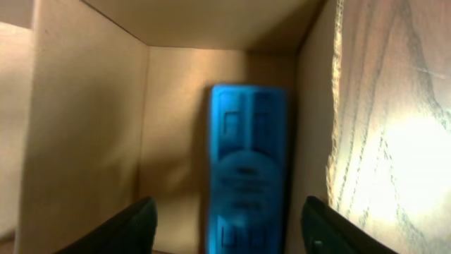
| remaining stroke from the fingertips to the blue case near (248,106) | 7.6 centimetres |
| sideways move to the blue case near (248,106) | 1.5 centimetres to the right |
